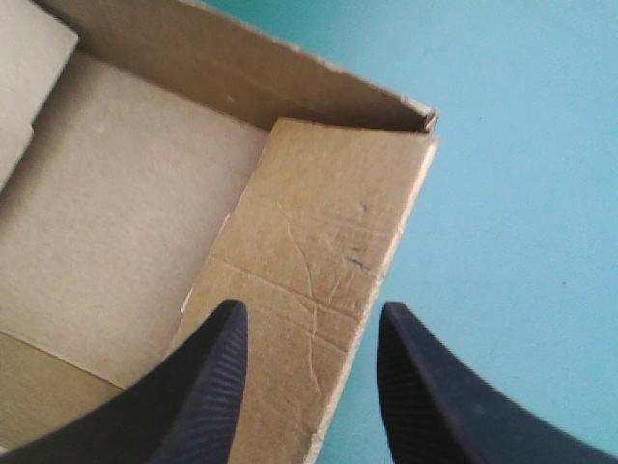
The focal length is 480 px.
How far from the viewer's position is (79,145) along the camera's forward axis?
304mm

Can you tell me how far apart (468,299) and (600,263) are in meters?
0.09

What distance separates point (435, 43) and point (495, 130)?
0.07 meters

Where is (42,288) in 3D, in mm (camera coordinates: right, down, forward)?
(-159, 47, 289)

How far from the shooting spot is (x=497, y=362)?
0.953ft

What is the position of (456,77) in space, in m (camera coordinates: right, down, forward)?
(0.098, -0.087, 0.318)

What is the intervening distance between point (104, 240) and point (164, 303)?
54 mm

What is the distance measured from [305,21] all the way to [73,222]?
7.79 inches

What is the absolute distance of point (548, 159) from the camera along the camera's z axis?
0.31m

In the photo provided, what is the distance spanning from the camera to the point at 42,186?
29.9 cm

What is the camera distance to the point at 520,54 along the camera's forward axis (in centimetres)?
32.0

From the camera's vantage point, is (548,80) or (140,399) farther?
(548,80)

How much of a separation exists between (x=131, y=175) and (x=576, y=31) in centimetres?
30.7

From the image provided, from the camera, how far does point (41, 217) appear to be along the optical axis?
0.30 metres

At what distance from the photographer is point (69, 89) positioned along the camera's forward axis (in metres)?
0.31

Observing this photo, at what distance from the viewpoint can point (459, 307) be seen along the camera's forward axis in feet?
0.97

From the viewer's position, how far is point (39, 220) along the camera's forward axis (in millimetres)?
296

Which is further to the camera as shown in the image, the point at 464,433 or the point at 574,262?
the point at 574,262

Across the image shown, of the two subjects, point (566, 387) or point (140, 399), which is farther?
point (566, 387)

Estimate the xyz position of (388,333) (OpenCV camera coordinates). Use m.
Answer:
(0.018, 0.028, 0.107)

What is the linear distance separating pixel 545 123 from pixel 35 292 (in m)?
0.34
